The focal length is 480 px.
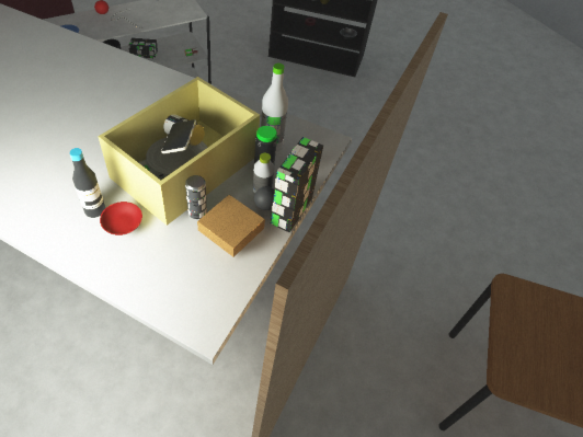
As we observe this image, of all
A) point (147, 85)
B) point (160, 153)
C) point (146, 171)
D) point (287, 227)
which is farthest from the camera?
point (147, 85)

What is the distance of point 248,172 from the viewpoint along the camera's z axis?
4.843 ft

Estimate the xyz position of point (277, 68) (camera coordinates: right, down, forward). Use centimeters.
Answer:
(-3.9, -41.4, 131.5)

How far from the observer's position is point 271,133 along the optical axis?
1379mm

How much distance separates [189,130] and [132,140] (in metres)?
0.18

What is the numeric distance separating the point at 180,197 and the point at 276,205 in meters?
0.26

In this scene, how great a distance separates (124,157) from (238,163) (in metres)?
0.35

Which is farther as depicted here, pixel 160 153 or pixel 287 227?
pixel 160 153

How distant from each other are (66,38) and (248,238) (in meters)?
1.21

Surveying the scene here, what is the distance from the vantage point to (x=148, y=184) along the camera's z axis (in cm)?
123.6

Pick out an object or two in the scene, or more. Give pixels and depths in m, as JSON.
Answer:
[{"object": "bottle", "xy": [275, 105], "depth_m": 1.386}, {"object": "ball", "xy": [264, 198], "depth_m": 1.342}, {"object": "jar", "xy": [265, 142], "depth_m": 1.376}]

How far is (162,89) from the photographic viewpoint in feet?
5.51

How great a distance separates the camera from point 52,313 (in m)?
1.95

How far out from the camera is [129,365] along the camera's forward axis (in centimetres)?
186.3

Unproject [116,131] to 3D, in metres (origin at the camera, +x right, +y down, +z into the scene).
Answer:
(-0.491, -0.244, 1.304)

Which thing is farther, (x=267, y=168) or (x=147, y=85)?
(x=147, y=85)

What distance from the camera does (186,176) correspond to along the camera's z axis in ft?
4.14

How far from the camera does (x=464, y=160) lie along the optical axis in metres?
2.77
